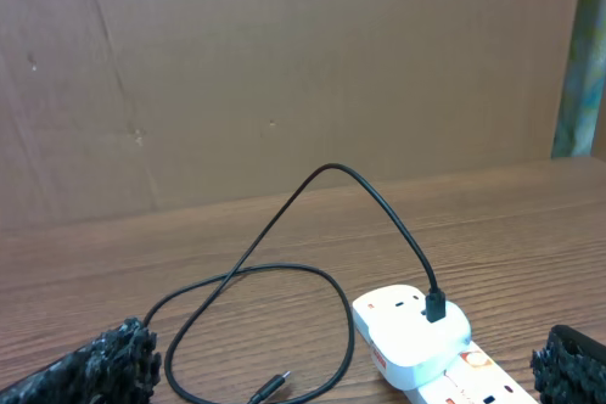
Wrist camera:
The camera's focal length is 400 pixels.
**Question:** In the wrist camera, up or down from the end effector centerline, how far is the white adapter at column 415, row 346?
**Answer:** Down by 5.0 inches.

**Question:** sideways move needed to align with the white adapter at column 415, row 346?
**Answer:** Right by 1.6 inches.

**Question:** Estimate the camera's range to the white adapter at column 415, row 346.
**Answer:** 10.4 inches.

